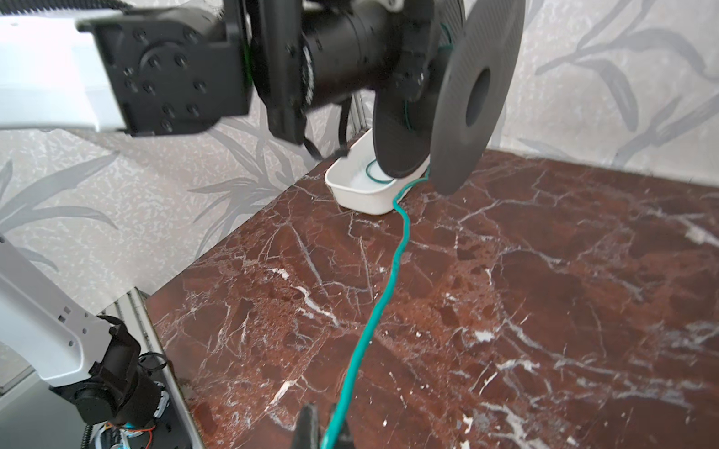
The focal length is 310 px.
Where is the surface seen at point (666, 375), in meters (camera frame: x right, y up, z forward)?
(0.300, -0.141, 0.345)

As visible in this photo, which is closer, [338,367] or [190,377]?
[338,367]

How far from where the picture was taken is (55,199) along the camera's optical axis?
0.497m

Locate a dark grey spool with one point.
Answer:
[478,84]

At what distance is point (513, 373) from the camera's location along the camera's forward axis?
1.208 ft

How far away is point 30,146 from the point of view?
1.495 ft

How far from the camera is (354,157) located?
71.4 centimetres

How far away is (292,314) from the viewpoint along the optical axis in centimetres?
48.8

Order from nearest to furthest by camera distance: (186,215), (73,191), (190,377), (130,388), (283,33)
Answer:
1. (283,33)
2. (130,388)
3. (190,377)
4. (73,191)
5. (186,215)

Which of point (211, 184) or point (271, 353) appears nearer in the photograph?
point (271, 353)

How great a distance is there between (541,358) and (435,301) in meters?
0.132

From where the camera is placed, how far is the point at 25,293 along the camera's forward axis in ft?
0.789

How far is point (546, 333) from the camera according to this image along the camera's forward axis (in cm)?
39.4

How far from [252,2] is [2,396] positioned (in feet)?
2.646

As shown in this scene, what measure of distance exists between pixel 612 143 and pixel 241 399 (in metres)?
0.707

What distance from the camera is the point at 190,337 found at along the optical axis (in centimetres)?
49.7

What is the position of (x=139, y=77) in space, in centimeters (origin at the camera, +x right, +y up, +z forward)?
(-11.9, 7.4, 15.5)

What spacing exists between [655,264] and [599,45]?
0.313 meters
